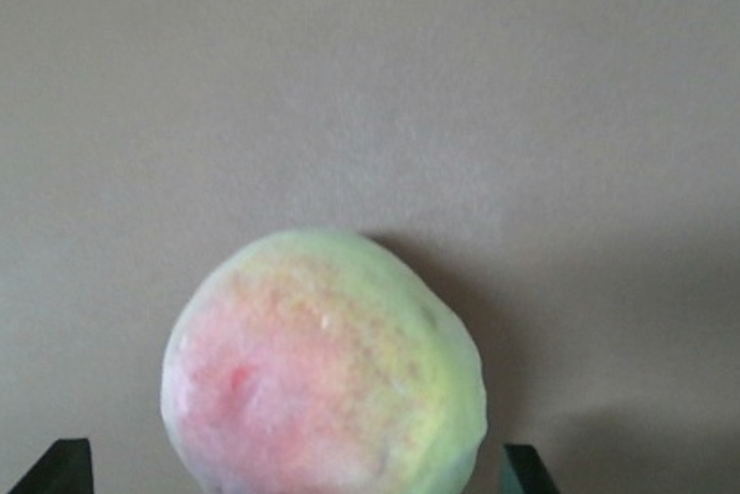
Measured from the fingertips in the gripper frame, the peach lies 0.6 cm right, 2.1 cm up and 1.5 cm back.
